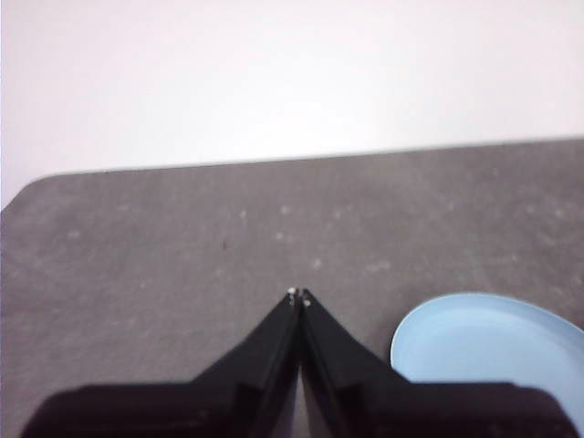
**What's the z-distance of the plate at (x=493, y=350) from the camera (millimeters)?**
403 millimeters

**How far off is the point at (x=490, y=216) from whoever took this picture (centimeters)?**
62.7 centimeters

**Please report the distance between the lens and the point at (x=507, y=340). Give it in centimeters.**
41.3 centimeters

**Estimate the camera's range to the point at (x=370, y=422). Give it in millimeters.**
52 millimeters

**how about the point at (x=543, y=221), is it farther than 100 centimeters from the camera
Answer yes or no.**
no

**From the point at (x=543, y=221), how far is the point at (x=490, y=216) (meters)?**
0.074 meters

